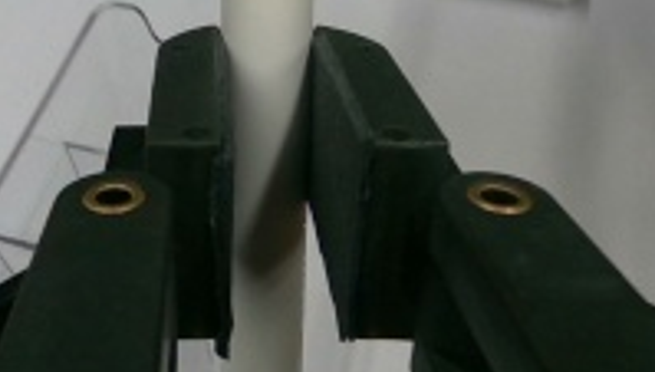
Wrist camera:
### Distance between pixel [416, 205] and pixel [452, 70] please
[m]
0.273

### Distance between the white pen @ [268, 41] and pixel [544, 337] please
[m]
0.050

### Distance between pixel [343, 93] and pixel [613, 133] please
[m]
0.271

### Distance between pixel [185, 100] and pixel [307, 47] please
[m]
0.021

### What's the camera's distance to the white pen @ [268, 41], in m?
0.091

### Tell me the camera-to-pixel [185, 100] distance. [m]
0.081

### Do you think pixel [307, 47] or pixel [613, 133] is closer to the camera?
pixel [307, 47]

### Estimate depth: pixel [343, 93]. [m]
0.086

